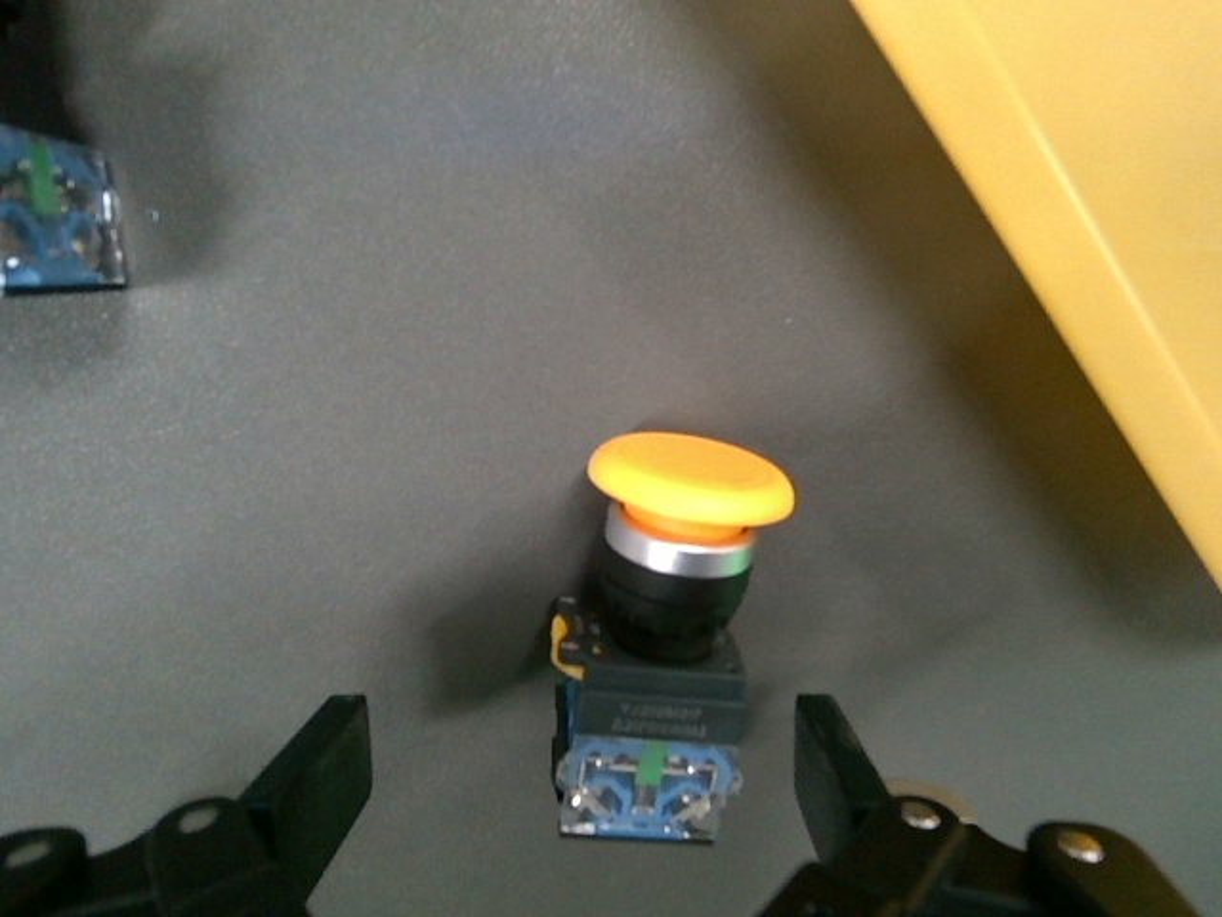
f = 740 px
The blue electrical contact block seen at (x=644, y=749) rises 1in from the table.
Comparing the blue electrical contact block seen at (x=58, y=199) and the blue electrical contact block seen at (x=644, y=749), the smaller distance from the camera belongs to the blue electrical contact block seen at (x=58, y=199).
